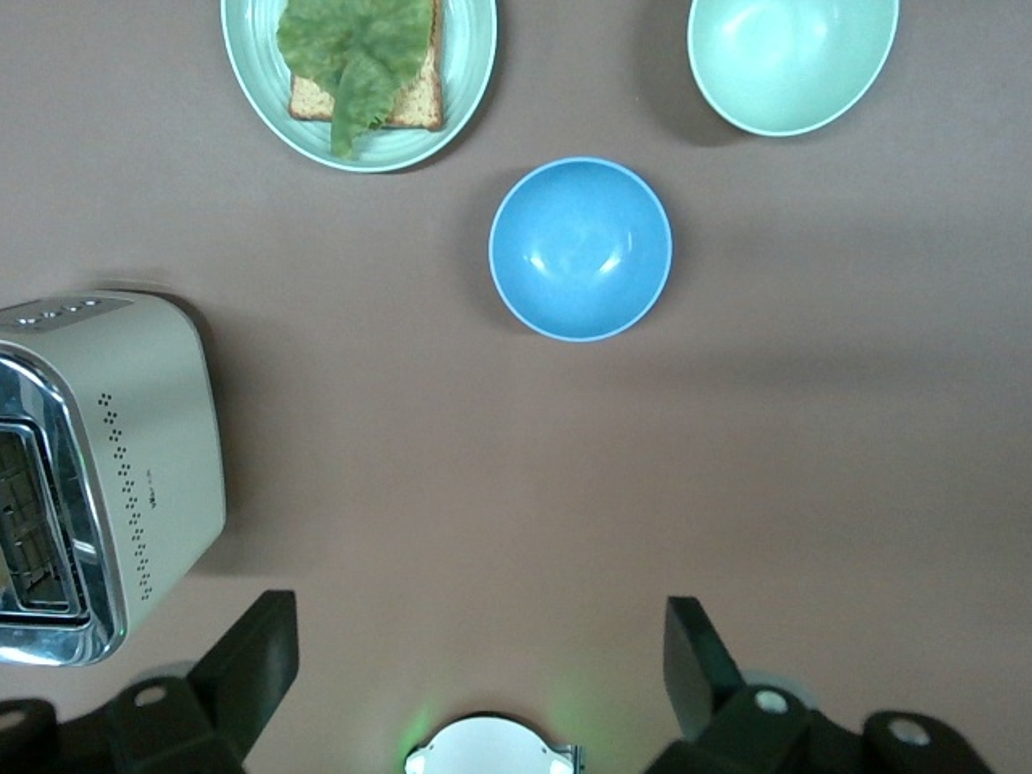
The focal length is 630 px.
The blue bowl located at (582, 242) is roughly 13.6 centimetres across.
In the real scene, the green bowl located at (779, 65) and the blue bowl located at (582, 242) are separated by 19.0 centimetres, point to point.
The distance between the lens and the green bowl located at (779, 65) is 45.5 centimetres.
